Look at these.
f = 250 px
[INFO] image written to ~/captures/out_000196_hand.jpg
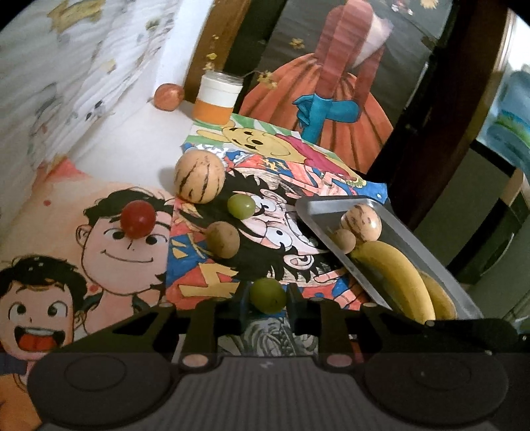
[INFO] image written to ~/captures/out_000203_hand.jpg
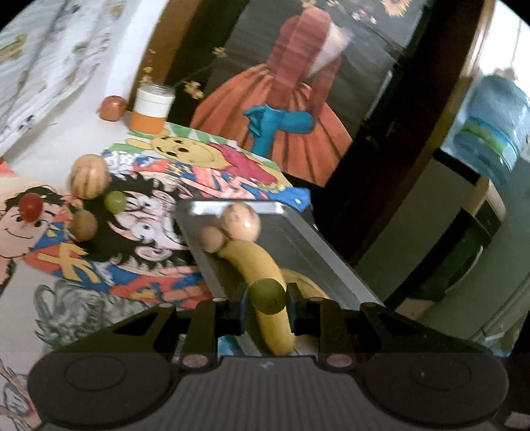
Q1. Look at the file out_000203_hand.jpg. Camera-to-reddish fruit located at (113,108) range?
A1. It's 417mm away.

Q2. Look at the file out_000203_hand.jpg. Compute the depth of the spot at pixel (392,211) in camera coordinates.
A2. About 827mm.

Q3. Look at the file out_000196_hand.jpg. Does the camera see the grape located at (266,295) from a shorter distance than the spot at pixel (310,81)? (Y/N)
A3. Y

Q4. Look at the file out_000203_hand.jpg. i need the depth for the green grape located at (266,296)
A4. Approximately 142mm.

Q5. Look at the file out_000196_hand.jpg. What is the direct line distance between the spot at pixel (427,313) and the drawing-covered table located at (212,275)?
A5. That's roughly 202mm.

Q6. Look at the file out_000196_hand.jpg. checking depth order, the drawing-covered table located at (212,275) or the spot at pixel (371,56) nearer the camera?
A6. Going with the drawing-covered table located at (212,275).

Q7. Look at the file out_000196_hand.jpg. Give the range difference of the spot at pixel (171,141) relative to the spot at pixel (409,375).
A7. The spot at pixel (171,141) is 290mm farther back.

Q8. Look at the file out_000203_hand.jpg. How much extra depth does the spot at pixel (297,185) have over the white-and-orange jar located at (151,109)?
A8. By about 585mm.

